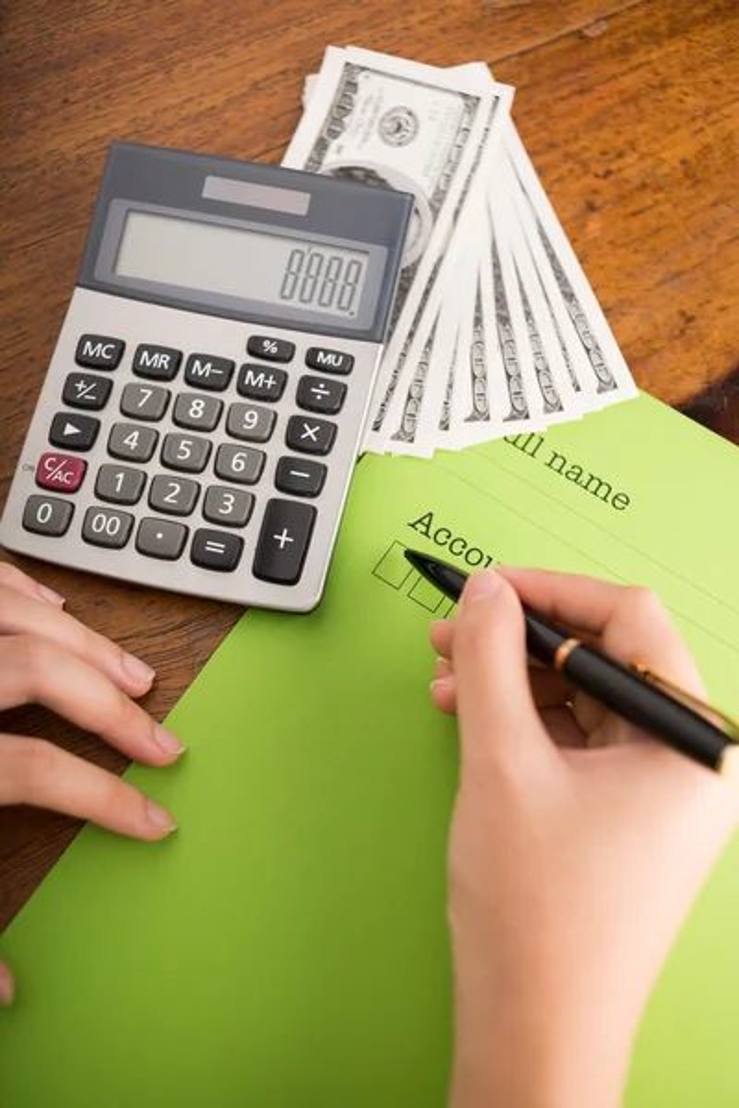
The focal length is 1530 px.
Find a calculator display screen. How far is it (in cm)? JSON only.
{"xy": [242, 263], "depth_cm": 51.0}
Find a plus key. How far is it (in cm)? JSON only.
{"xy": [283, 541], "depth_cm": 48.5}
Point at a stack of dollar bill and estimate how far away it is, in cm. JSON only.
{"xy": [460, 257], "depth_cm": 53.4}
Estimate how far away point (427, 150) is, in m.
0.543
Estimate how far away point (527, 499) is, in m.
0.505
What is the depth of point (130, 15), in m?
0.560
